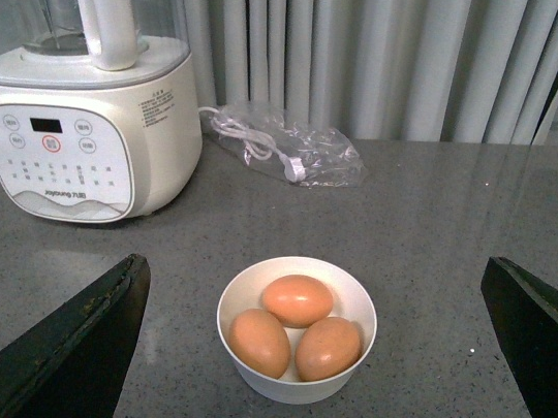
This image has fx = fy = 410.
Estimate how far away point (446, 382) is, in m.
0.310
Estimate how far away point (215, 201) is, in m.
0.514
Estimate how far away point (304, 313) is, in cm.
32.0
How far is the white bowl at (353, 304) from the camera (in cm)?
31.7
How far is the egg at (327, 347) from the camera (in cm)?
29.5
